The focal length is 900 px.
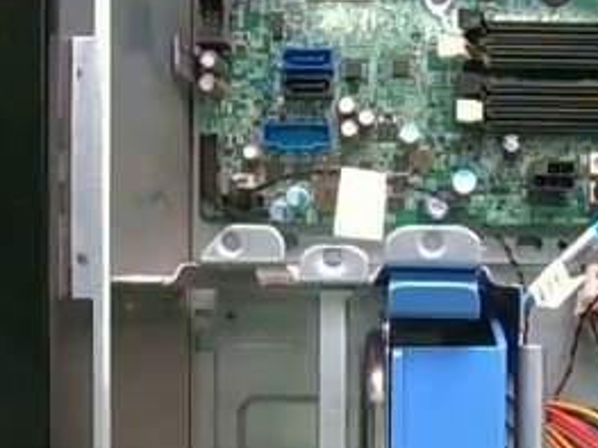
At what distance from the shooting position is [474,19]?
0.945 feet

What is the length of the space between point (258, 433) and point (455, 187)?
0.111 m

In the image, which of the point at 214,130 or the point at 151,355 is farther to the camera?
the point at 214,130

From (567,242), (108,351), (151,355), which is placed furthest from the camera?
(567,242)

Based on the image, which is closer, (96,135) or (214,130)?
(96,135)

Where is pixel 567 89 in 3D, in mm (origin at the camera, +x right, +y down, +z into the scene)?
(90, -45, 296)

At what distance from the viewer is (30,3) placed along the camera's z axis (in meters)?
0.158

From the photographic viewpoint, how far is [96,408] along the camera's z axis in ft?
0.522

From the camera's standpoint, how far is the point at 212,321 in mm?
325

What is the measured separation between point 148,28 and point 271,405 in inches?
5.26

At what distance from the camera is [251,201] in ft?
1.001

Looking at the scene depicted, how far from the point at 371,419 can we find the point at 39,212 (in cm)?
7.0

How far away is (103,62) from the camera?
16.3cm

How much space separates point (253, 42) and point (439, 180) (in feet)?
0.257

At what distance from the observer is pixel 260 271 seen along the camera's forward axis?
183 mm

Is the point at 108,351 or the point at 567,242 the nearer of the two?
the point at 108,351

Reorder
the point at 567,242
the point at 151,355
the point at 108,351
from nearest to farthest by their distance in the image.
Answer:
the point at 108,351, the point at 151,355, the point at 567,242

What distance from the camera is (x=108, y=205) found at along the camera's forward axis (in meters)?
0.162

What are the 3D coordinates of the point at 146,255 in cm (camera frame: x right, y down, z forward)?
(-4.3, 1.0, 27.0)

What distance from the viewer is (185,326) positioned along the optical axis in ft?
1.052

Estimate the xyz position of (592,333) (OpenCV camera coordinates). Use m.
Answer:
(0.101, 0.037, 0.300)

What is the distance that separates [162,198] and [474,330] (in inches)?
5.69

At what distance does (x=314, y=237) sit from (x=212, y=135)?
0.158ft
